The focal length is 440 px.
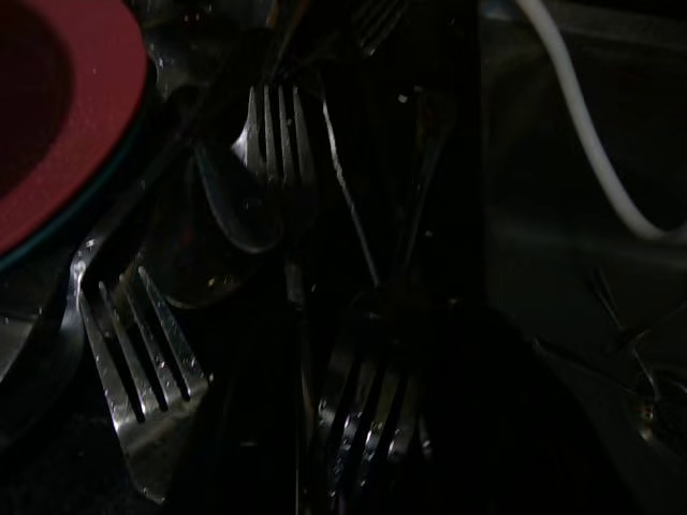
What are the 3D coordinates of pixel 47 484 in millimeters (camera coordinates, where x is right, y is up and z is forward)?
(-71, -55, 104)

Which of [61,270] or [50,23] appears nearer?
[61,270]

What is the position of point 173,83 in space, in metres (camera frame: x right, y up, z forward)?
(-0.067, 0.067, 0.170)

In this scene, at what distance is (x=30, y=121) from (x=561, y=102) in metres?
0.328

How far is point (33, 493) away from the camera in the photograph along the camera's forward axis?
0.103 meters

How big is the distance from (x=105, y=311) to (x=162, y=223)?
0.032 m

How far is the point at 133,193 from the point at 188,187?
1.7 centimetres

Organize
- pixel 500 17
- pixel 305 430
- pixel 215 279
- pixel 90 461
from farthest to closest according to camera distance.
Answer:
pixel 500 17
pixel 215 279
pixel 90 461
pixel 305 430

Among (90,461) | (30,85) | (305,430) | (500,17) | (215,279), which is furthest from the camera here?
(500,17)

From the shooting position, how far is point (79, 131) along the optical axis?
150 mm

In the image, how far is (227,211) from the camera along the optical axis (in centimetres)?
13.9

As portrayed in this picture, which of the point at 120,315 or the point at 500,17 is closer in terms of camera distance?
the point at 120,315

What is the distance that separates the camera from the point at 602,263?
0.450m

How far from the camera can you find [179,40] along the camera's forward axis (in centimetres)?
18.4

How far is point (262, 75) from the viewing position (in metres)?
0.177

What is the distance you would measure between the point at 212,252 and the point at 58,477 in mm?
68

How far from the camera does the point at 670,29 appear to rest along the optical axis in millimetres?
312

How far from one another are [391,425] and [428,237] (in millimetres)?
86

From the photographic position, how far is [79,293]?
12.2 centimetres

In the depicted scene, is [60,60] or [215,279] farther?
[60,60]

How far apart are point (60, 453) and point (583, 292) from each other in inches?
17.65

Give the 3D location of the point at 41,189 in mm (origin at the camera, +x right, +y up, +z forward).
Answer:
(-94, 20, 134)

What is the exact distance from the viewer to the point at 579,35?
31.2 cm
